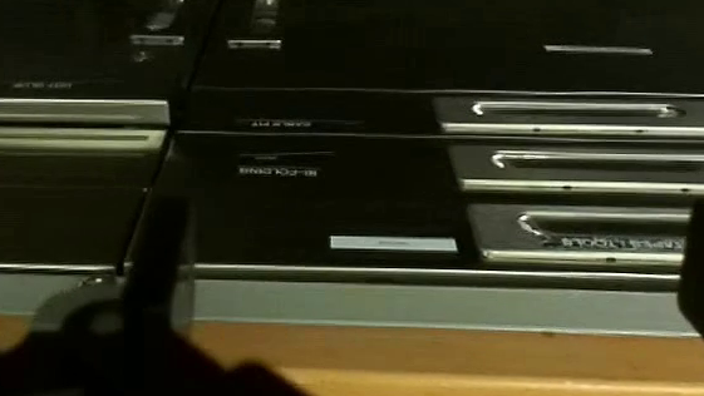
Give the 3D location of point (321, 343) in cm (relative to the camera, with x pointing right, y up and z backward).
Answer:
(-1.5, -6.6, -42.9)

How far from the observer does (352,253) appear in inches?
19.64

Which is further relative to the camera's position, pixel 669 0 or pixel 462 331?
pixel 669 0

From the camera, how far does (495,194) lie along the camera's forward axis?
1.860 feet

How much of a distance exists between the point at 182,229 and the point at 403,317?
318 millimetres

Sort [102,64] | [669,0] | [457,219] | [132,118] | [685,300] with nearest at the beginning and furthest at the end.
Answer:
[685,300]
[457,219]
[132,118]
[102,64]
[669,0]

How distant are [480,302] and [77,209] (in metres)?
0.23

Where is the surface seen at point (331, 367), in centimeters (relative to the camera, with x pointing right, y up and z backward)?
(-1.0, -7.4, -41.6)

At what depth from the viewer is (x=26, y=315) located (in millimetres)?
433

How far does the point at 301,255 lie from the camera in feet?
1.62

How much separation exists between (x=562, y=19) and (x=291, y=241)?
20.07 inches

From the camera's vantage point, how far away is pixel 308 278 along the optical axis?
1.575 feet

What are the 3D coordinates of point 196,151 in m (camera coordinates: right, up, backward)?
(-0.104, 0.031, -0.604)

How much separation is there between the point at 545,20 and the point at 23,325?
63.4cm

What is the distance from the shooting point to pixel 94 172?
1.842 ft

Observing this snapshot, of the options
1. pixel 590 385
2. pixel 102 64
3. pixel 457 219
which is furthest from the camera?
pixel 102 64

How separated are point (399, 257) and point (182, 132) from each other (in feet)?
0.66

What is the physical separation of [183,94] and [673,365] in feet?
1.25

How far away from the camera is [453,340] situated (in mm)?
438

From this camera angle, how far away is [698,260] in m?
0.17

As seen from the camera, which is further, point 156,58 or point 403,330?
point 156,58

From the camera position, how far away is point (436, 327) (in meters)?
0.44

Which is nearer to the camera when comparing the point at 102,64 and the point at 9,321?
the point at 9,321
